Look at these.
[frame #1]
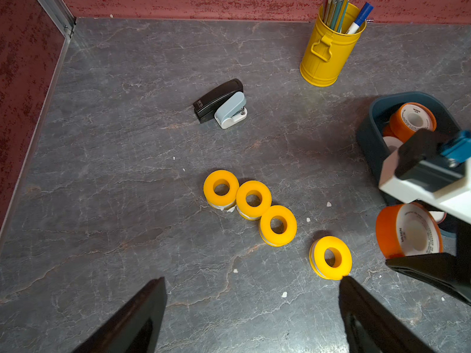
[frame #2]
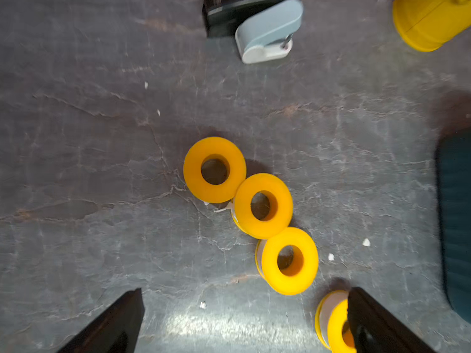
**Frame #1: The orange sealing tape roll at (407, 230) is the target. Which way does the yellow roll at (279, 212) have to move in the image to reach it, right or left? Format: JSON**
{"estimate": "right"}

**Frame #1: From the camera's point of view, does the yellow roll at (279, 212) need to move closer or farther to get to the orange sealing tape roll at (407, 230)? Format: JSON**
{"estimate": "closer"}

